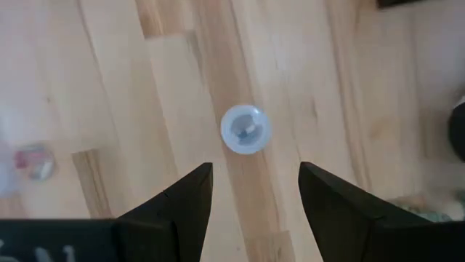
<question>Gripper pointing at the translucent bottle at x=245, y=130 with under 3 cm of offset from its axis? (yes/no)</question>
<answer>Yes</answer>
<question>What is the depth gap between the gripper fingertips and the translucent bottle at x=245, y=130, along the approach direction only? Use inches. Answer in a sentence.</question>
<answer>Counting only the direction the gripper points, the translucent bottle at x=245, y=130 is ahead of the jaw tips by 4.0 in.</answer>
